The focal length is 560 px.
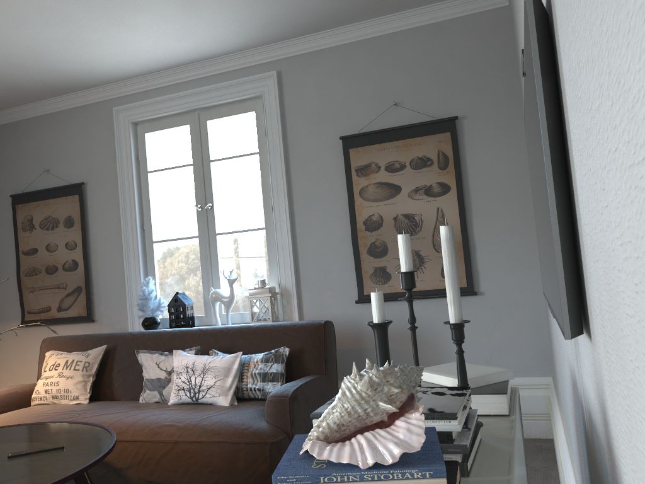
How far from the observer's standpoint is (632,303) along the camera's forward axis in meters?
0.51

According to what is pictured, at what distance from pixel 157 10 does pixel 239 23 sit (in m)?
0.52

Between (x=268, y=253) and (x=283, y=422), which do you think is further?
(x=268, y=253)

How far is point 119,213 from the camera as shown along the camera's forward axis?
4.46 m

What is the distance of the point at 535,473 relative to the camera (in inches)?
111

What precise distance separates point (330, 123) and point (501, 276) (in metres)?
1.53

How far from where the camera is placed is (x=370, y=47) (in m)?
3.78

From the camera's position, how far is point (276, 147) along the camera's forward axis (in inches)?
157

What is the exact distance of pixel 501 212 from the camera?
347 cm

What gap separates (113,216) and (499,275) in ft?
9.78

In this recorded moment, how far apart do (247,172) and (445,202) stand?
147cm

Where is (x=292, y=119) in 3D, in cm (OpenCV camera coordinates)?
(-21, -84, 396)

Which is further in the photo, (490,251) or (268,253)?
(268,253)

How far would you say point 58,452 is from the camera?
224 cm

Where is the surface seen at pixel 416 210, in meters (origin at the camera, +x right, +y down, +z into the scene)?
(0.61, -0.18, 3.61)

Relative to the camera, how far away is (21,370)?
15.6 feet

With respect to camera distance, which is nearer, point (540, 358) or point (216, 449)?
point (216, 449)

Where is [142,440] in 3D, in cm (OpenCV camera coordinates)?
(-89, 100, 275)

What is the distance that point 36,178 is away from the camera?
476 cm

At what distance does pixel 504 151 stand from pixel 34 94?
364 centimetres

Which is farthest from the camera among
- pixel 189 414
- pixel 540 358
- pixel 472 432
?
pixel 540 358

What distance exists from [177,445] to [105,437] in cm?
39

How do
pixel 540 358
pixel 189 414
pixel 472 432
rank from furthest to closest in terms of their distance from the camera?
1. pixel 540 358
2. pixel 189 414
3. pixel 472 432
